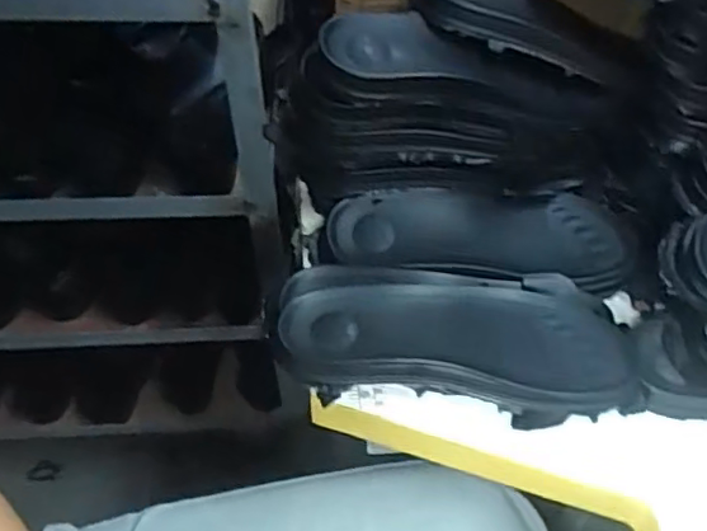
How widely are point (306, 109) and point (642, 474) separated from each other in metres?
0.338

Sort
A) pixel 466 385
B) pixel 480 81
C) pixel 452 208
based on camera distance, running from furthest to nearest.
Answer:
pixel 452 208 > pixel 480 81 > pixel 466 385

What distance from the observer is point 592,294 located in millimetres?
516

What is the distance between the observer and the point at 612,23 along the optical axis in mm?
620

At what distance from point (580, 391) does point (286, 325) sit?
0.636ft

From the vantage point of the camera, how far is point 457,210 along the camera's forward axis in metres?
0.556

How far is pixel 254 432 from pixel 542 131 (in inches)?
31.99

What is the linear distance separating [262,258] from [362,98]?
0.395 meters

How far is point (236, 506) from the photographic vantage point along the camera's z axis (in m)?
0.534

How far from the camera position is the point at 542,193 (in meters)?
0.560

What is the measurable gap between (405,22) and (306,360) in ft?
0.857

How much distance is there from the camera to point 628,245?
0.544m

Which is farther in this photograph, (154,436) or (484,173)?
(154,436)

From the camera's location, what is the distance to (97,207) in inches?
32.14

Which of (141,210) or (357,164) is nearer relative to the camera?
(357,164)

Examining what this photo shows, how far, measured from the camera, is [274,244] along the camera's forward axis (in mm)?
839

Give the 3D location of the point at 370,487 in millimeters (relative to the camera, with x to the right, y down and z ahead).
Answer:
(13, 166, 530)

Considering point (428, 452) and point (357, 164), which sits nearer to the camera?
point (428, 452)

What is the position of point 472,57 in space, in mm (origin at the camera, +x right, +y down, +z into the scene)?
(90, -157, 530)

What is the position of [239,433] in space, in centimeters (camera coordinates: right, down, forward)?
(-18.9, 27.9, 118.9)

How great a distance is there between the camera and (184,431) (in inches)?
47.09

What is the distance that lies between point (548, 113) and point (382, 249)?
164mm

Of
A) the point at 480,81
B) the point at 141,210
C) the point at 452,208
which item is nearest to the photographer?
the point at 480,81
